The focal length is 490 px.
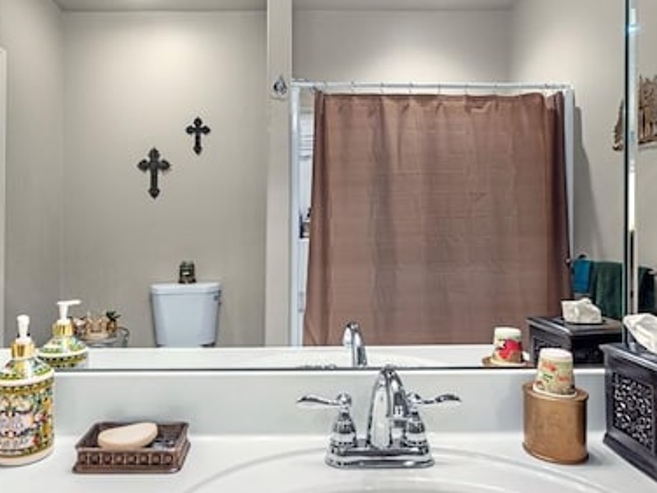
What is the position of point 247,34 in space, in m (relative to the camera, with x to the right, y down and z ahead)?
(-0.17, -0.45, 0.99)

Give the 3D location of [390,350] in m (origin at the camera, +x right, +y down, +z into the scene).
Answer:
(0.12, 0.21, 1.02)

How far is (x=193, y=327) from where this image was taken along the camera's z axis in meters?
0.98

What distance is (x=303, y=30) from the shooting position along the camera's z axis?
1022mm

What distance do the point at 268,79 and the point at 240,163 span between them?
0.19 meters

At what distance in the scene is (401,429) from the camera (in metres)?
0.82

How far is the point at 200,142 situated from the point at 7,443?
621mm

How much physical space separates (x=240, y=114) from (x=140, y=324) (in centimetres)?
47

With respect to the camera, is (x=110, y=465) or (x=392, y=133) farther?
(x=392, y=133)

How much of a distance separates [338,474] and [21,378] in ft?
1.65

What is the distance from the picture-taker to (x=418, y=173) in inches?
41.8

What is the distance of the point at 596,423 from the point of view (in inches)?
37.1

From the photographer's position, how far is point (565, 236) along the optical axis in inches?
41.7

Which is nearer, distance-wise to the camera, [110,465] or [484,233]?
[110,465]

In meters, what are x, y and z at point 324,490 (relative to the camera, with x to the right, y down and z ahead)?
(-0.01, 0.36, 0.74)

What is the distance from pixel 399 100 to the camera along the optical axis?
104 cm

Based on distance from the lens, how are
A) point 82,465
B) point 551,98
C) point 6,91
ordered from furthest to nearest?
point 551,98 → point 6,91 → point 82,465

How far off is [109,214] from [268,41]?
489mm

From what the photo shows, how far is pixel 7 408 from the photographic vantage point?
0.71 metres

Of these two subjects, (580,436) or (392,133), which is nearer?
(580,436)

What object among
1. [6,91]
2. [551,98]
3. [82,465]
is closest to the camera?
[82,465]

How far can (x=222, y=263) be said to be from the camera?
3.28 feet

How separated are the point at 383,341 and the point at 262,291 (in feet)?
0.88
